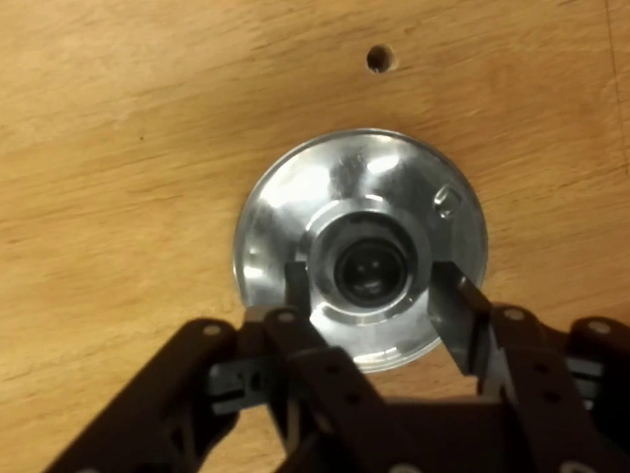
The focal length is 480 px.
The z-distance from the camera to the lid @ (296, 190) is 17.1cm.
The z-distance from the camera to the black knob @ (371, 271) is 16.4cm.
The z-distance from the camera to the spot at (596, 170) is 18.8cm.
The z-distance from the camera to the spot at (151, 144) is 17.7cm.
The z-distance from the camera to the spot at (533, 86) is 17.9cm.
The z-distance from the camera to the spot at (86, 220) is 18.3cm.
